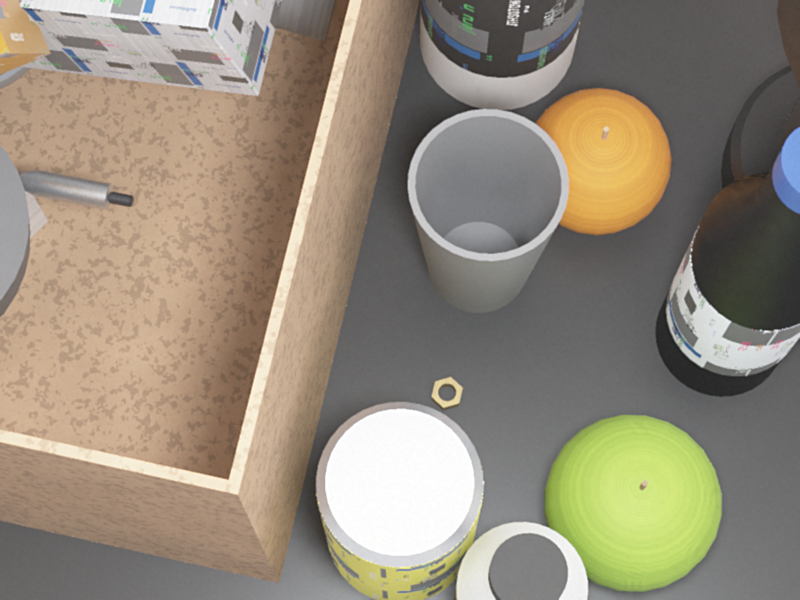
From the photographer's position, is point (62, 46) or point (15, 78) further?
point (15, 78)

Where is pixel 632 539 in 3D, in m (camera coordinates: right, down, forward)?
(0.097, 0.100, 0.794)

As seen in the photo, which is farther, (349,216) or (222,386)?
(222,386)

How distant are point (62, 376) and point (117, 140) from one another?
0.119m

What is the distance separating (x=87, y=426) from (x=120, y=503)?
0.499ft

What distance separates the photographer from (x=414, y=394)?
879 mm

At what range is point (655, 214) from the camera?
0.903 m

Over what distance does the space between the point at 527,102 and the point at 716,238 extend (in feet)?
0.652

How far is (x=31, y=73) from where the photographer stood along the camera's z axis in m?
0.921

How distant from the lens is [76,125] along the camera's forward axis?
2.997 ft

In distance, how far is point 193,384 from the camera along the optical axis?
2.879ft

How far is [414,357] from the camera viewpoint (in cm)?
88.4

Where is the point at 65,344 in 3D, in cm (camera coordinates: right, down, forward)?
(-15.6, 2.1, 88.3)

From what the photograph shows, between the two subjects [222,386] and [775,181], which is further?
[222,386]

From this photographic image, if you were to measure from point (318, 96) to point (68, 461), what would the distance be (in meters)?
0.312

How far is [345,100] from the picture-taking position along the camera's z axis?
2.335 ft

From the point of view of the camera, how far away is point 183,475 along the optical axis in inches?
25.40
